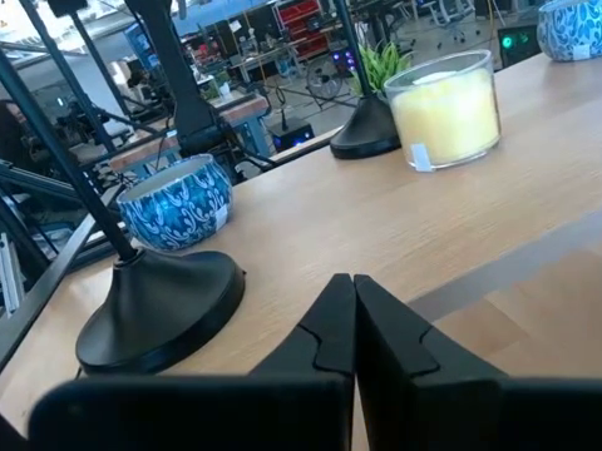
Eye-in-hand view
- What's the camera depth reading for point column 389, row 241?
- I'd estimate 156mm.
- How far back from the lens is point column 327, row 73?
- That's 5143mm.
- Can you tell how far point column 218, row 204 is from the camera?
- Its depth is about 222mm.
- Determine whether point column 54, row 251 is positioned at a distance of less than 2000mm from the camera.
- yes
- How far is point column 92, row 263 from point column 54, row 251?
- Close to 101mm.
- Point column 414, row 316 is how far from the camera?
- Approximately 78mm.
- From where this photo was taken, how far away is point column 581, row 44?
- 254mm from the camera.
